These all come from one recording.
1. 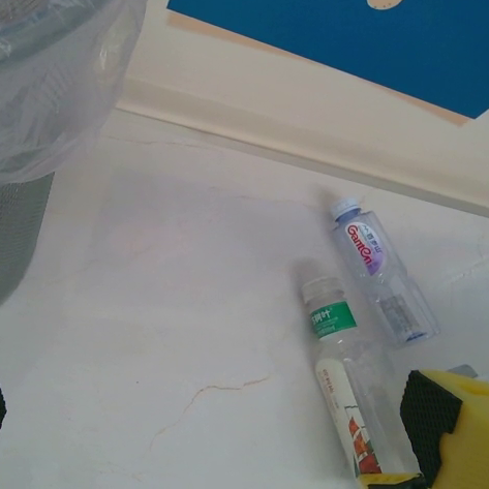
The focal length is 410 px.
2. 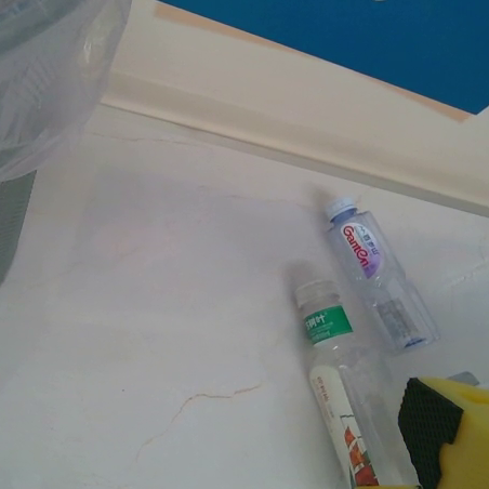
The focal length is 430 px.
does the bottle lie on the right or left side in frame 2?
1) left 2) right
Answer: 2
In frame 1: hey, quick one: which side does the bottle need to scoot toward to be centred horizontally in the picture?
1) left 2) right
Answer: 1
